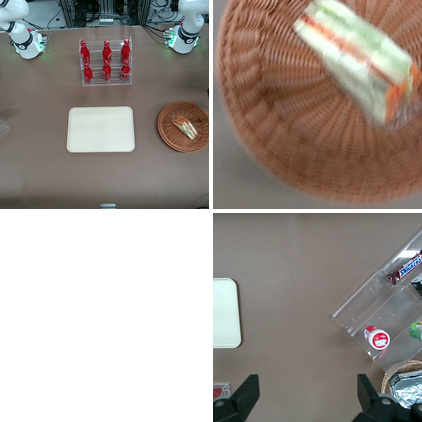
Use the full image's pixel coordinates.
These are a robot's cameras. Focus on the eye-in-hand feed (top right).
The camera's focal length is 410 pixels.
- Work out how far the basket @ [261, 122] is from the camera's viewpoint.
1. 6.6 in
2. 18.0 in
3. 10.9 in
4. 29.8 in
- 2
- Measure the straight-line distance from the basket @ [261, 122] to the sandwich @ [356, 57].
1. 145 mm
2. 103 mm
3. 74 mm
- 1
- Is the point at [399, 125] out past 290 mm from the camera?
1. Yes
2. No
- 1
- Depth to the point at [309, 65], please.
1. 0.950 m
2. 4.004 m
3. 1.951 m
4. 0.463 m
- 4
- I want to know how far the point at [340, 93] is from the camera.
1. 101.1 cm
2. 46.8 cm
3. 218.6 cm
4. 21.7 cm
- 2
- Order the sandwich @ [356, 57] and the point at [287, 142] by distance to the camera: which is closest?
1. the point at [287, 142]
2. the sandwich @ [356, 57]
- 2
